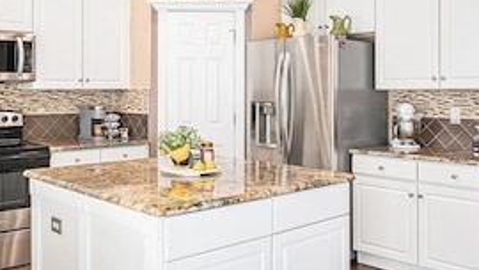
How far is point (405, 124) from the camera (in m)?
4.441
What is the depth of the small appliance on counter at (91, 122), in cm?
526.6
